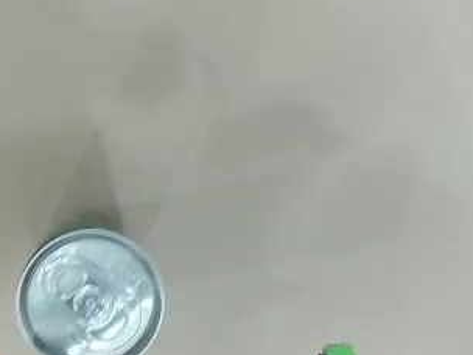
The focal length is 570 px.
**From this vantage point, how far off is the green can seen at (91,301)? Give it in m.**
0.193m from the camera.

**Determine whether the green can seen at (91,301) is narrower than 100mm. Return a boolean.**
True

